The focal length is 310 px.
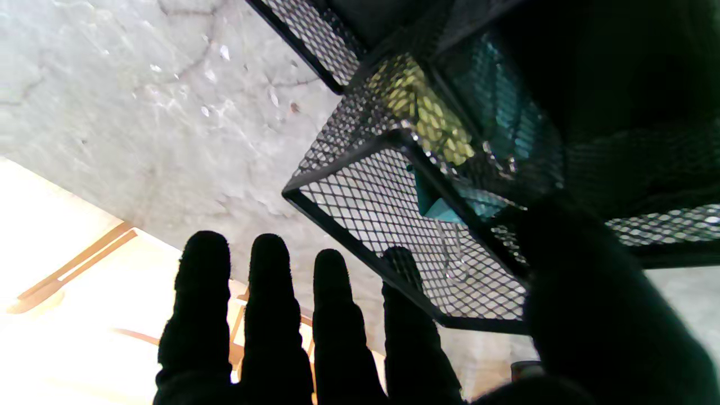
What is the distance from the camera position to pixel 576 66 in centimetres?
12.9

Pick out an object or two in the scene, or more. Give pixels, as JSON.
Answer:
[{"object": "black mesh desk organizer", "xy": [382, 203]}]

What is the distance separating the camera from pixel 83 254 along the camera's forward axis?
35.5cm

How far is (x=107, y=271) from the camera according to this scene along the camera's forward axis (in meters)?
0.36

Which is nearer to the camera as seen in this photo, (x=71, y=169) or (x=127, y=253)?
(x=71, y=169)

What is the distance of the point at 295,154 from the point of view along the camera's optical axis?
0.723ft

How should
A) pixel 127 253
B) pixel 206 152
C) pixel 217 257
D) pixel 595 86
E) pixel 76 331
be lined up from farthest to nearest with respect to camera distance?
pixel 127 253 → pixel 76 331 → pixel 206 152 → pixel 595 86 → pixel 217 257

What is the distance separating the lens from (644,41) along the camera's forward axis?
11.7cm

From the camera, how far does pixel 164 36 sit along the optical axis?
17.5cm

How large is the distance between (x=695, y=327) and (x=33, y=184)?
68.1 centimetres

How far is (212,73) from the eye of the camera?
0.19 m

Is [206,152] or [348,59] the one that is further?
[206,152]

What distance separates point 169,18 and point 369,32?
0.367ft

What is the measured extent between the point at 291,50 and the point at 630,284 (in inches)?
6.53

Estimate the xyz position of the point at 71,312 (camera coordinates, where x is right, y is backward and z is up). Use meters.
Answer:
(-0.301, -0.325, -0.115)

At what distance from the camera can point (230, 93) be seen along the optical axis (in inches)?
7.64

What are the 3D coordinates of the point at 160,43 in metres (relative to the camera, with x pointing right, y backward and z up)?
(-0.113, -0.179, 0.095)

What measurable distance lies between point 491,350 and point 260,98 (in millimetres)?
411
